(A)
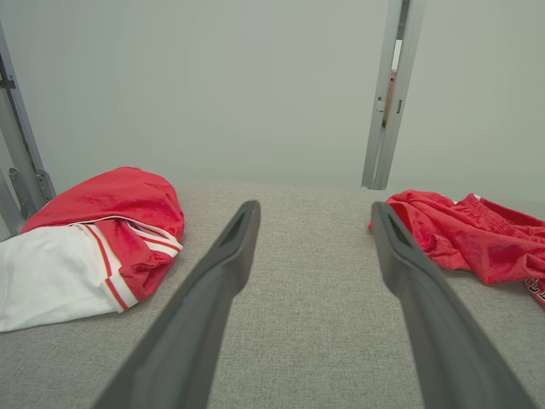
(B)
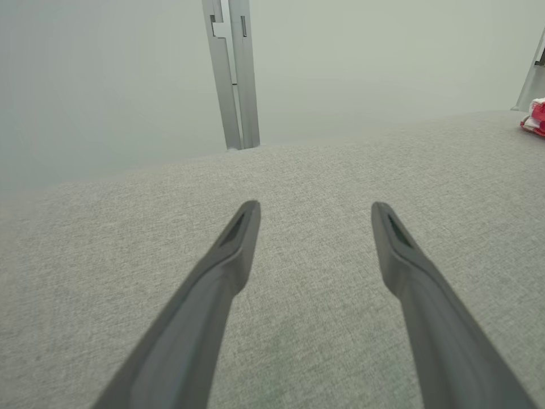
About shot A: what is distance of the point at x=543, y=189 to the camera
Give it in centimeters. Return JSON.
{"answer_cm": 73.5}
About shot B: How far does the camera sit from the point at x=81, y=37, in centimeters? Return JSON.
{"answer_cm": 47.2}
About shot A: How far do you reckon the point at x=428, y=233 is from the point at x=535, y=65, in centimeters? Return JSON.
{"answer_cm": 67.9}
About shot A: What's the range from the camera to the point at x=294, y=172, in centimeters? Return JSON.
{"answer_cm": 82.4}
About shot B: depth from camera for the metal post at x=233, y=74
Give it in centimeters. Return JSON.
{"answer_cm": 56.8}
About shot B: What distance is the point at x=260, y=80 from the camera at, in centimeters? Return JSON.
{"answer_cm": 58.3}
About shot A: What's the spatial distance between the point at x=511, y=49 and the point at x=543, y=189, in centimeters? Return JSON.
{"answer_cm": 43.9}
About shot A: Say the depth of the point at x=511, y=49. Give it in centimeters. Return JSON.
{"answer_cm": 58.8}
